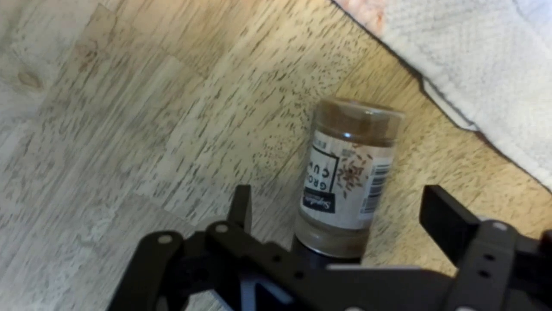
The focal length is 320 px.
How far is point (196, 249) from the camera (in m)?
0.11
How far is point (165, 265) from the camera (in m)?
0.09
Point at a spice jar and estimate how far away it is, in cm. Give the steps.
Location: (351, 172)
Edges: (305, 176), (381, 192)
Span in pixels = sqrt((381 - 305)^2 + (192 - 176)^2) = 78 px
Real span ≈ 4.3 cm
Distance from the camera = focal length * real span / span in pixels = 320 * 4.3 / 78 = 17.6 cm
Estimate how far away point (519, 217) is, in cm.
22.8
